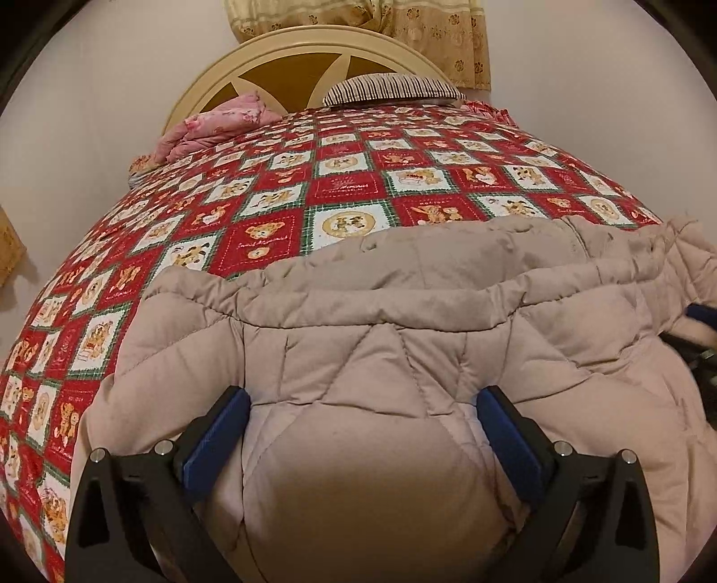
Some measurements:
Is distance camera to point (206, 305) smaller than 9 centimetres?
no
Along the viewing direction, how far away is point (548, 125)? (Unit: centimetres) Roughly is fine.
It's roughly 119 centimetres from the lens.
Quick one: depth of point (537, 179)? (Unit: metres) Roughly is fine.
Close to 0.36 metres.
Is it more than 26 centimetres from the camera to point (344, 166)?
yes
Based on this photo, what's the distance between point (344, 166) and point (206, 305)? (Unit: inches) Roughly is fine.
approx 14 inches
